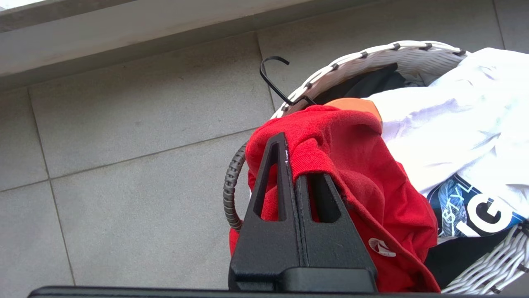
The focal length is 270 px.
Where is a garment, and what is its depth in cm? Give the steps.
Pixel: (456, 121)
Edges: (446, 73), (509, 226)
Span in pixels = sqrt((509 - 446)^2 + (226 - 73)^2) = 165 px
Actual span: about 20.2 cm
Depth = focal length * actual span / span in pixels = 270 * 20.2 / 165 = 33.1 cm
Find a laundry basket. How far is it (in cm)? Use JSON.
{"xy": [425, 59], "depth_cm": 35.8}
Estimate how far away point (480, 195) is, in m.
0.334
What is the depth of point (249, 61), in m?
0.694
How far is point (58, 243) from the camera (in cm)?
70.4
